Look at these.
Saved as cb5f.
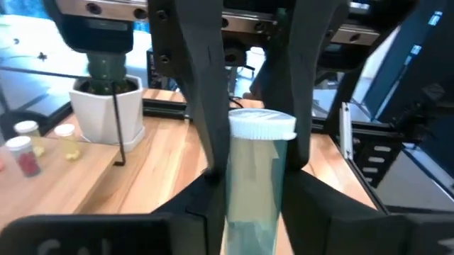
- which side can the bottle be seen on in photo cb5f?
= left
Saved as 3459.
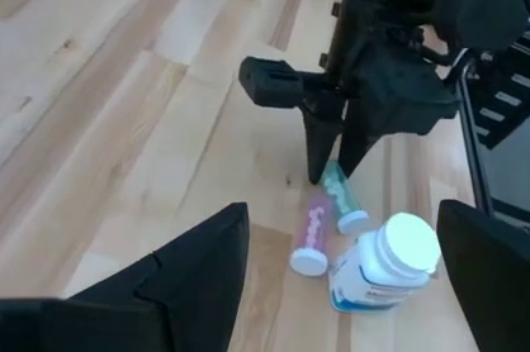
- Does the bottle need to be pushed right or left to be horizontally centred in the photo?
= left
